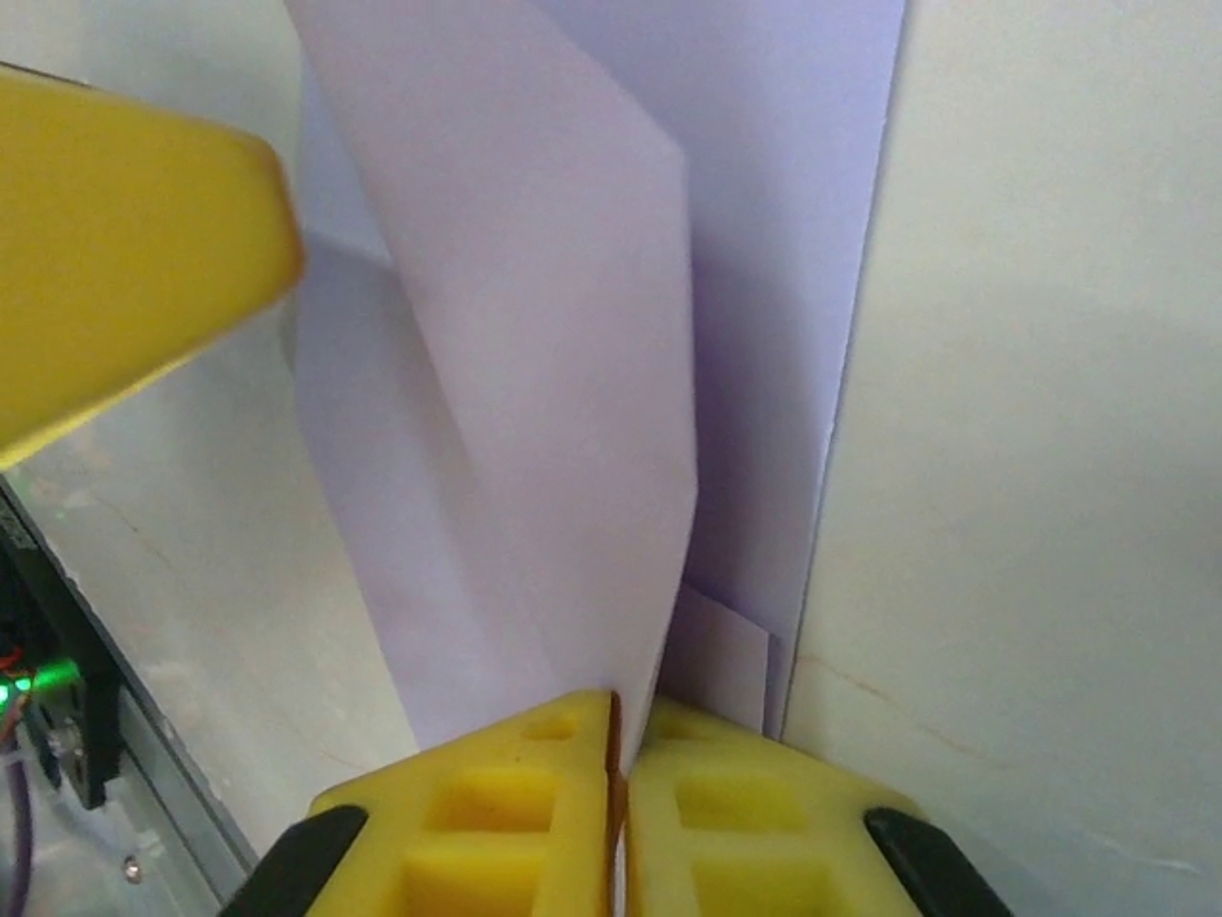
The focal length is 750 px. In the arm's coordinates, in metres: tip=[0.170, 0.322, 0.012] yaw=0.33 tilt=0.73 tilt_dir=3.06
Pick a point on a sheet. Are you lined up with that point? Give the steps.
Sheet: pixel (552, 383)
Spot straight below the gripper: (631, 718)
Offset right in the image ≈ -0.008 m
Offset up in the image ≈ 0.043 m
Image right, in the arm's axes = (cos(yaw), sin(yaw)) = (cos(0.33), sin(0.33)) = (0.946, 0.324)
Image up, in the arm's axes = (-sin(yaw), cos(yaw)) = (-0.324, 0.946)
Move = offset right × image right + offset up × image up = -0.008 × (0.946, 0.324) + 0.043 × (-0.324, 0.946) = (-0.021, 0.038) m
New position = tip + move = (0.170, 0.322) + (-0.021, 0.038) = (0.149, 0.360) m
Distance to move = √((-0.021)² + 0.038²) = 0.043 m
Lined up (within 0.02 m)? 0.043 ≥ 0.02, so no
